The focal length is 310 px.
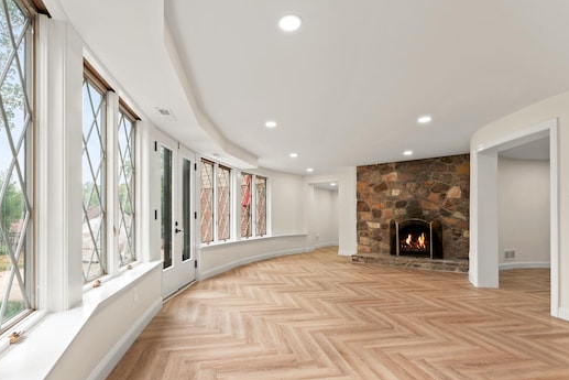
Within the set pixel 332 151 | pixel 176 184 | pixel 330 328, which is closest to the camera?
pixel 330 328

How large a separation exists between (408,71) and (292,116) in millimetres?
1453

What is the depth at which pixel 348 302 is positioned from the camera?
12.3ft

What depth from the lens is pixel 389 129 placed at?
437cm

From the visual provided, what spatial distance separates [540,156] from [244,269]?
591 cm

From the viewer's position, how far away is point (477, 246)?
4.64 metres

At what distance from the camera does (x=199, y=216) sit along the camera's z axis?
4922 mm

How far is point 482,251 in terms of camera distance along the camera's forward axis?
15.2 feet

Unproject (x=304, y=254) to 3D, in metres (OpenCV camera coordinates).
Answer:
(0.50, 1.72, 8.06)

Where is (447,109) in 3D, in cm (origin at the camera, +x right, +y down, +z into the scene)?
(181, -89, 363)

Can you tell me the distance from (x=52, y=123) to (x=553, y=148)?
443cm

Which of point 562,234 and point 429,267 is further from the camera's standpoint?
point 429,267

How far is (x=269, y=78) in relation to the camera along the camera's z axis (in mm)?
2706

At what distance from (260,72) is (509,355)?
293 centimetres

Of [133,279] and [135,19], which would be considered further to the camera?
[133,279]

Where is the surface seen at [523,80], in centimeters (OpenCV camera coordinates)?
(213, -97, 296)

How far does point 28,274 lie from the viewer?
1467mm

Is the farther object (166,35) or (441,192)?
(441,192)

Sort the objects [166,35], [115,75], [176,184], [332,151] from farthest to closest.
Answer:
1. [332,151]
2. [176,184]
3. [115,75]
4. [166,35]

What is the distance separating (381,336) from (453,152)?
451 cm

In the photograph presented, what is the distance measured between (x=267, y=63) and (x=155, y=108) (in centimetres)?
123

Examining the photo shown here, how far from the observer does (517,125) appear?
3.86 meters

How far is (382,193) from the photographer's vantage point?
7152mm
